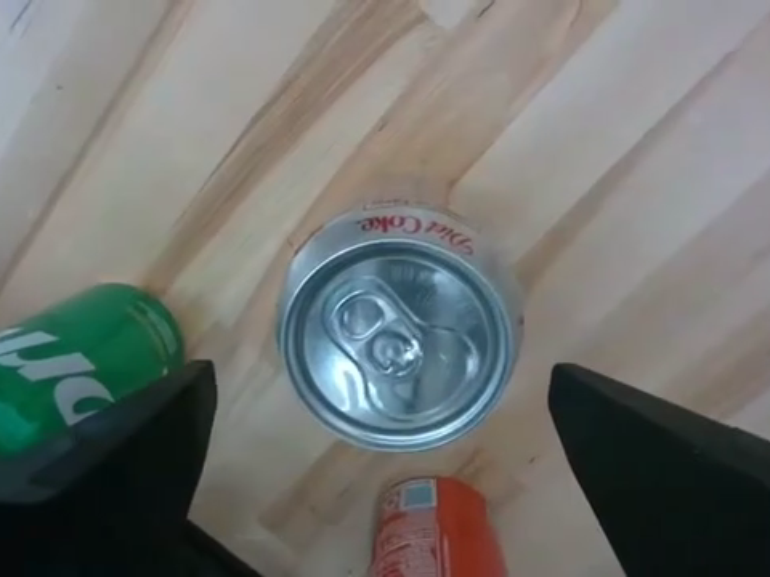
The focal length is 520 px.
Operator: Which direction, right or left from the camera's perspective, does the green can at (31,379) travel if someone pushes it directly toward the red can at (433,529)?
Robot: right
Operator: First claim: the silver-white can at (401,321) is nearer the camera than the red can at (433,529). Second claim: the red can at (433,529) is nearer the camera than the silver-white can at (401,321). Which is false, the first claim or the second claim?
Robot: the second claim
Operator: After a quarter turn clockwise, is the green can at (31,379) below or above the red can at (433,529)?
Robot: above
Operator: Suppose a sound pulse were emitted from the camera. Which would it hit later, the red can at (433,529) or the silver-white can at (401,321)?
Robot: the red can
